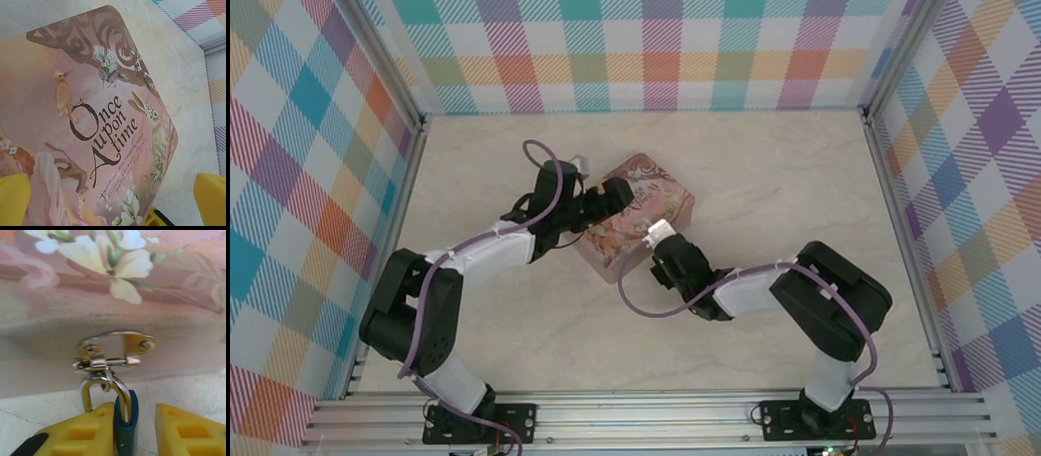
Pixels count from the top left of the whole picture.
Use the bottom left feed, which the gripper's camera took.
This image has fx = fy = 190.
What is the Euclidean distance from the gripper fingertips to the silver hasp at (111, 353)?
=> Estimated at 2 in.
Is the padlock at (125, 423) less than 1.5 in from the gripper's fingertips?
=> Yep
